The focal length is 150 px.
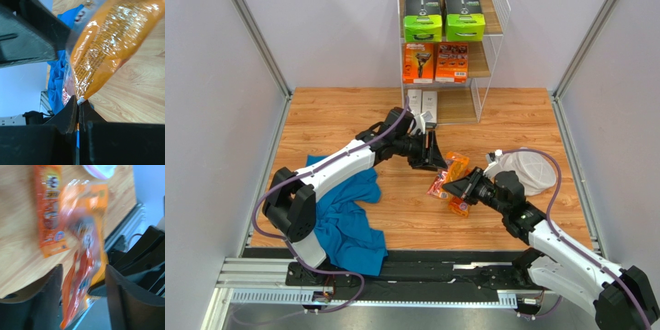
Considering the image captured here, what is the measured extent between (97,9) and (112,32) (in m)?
0.021

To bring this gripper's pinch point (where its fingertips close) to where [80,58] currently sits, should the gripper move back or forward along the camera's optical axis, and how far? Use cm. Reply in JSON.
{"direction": "back", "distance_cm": 3.9}

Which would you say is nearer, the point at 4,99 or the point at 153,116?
the point at 153,116

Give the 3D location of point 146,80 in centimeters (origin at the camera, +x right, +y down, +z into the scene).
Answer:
(11.3, -0.4, 26.7)

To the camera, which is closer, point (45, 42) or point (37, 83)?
point (45, 42)

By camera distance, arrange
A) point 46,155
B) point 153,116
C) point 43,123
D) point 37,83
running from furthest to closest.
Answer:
point 37,83
point 43,123
point 153,116
point 46,155

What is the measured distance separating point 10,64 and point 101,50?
80 mm

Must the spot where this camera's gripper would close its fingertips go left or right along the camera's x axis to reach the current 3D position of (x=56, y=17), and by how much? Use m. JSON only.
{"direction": "left", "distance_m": 0.022}

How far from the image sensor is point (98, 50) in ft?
0.345

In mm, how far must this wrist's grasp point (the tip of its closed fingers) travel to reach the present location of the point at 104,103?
226

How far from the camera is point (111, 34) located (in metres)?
0.101

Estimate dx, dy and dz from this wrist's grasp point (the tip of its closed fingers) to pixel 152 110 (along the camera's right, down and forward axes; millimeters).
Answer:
(125, 31, 106)

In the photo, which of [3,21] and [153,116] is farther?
[153,116]

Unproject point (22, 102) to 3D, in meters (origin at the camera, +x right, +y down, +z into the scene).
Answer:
(-0.327, 0.111, 0.797)

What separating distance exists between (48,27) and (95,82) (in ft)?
0.291

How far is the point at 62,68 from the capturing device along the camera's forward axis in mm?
507

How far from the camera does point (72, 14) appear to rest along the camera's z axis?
0.488 meters

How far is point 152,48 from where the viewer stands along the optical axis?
0.847 ft

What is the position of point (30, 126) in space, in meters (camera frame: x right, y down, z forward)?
(-0.012, 0.010, 0.034)

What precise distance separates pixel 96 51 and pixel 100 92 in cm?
27.9

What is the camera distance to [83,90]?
11.2 cm

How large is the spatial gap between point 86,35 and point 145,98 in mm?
204

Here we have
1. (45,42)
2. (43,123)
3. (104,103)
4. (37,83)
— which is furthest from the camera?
(37,83)

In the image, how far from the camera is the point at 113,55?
0.338 feet

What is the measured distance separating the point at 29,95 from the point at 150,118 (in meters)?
0.679

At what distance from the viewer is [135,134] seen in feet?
0.109

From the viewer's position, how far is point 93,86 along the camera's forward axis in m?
0.111
